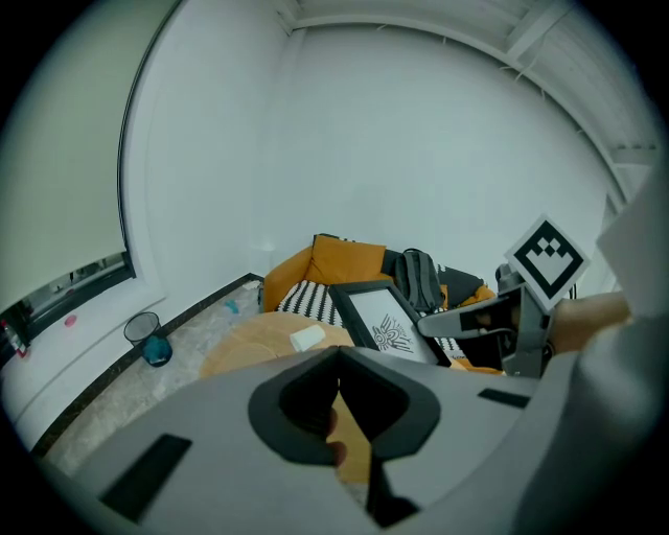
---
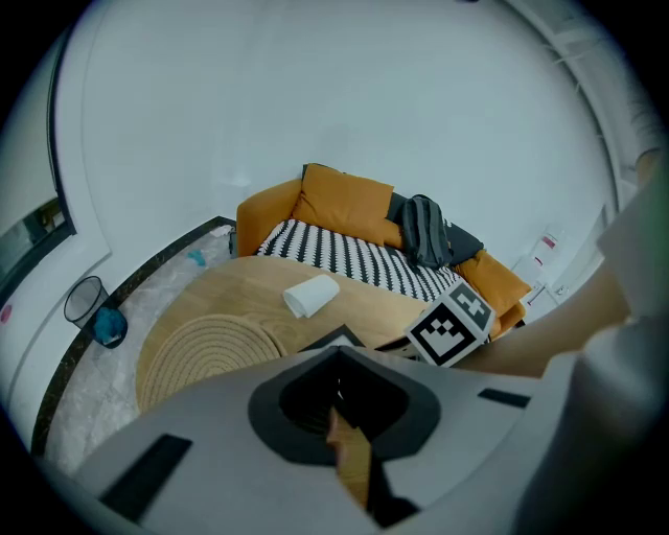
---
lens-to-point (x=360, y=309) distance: 15.1 inches.
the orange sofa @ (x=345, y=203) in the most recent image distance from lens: 31.7 inches.
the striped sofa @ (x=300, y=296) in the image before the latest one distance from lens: 36.1 inches.
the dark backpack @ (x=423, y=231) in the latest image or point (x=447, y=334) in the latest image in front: Point (x=447, y=334) in the latest image.
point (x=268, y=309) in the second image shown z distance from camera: 12.1 inches.
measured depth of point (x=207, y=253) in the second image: 36.9 inches.
